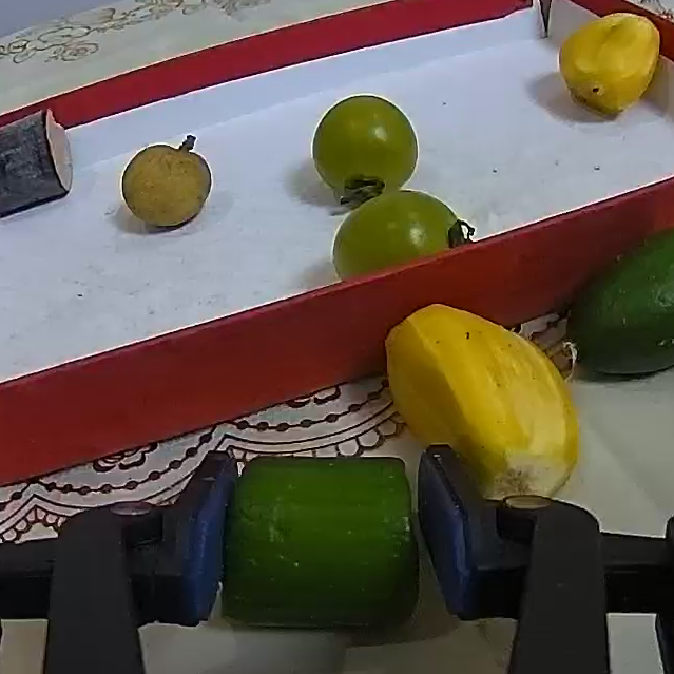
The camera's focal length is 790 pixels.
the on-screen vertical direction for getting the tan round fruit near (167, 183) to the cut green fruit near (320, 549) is down
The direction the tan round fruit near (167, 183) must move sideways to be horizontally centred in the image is right.
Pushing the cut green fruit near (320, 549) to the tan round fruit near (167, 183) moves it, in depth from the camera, farther
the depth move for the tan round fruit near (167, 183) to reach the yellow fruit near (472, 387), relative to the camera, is closer
